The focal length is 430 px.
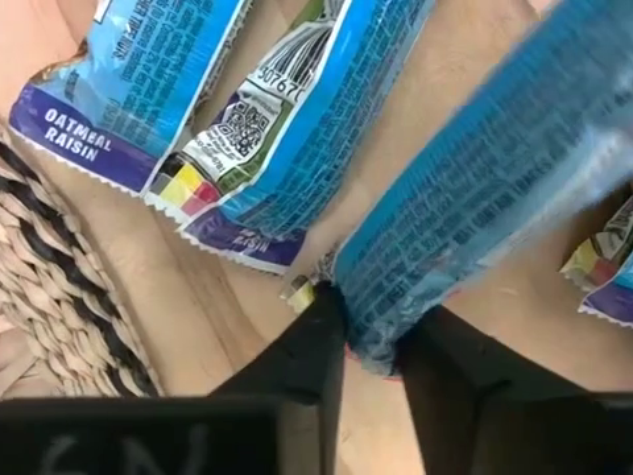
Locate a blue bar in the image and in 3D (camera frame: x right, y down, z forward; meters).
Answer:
(512, 198), at (0.030, -0.006, 0.065)

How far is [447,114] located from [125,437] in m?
0.095

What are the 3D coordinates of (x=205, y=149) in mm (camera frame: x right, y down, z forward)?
(-24, -19, 94)

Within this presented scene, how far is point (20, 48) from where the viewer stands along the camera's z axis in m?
0.122

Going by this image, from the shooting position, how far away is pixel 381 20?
0.083 m

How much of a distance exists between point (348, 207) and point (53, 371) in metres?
0.097

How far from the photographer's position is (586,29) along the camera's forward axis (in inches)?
2.14

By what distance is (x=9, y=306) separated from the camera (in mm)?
126

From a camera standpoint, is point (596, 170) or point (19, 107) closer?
point (596, 170)

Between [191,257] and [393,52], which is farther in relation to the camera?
[191,257]

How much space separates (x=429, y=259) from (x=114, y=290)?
0.090 meters

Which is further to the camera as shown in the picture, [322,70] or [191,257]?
[191,257]

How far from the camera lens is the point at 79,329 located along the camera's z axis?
0.406 ft

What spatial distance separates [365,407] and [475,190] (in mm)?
71

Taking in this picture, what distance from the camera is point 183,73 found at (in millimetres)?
96

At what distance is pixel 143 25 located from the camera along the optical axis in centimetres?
9.0

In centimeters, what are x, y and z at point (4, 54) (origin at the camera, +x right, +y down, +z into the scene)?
(-8.7, -5.1, 12.3)

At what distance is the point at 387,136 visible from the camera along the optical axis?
0.106 meters
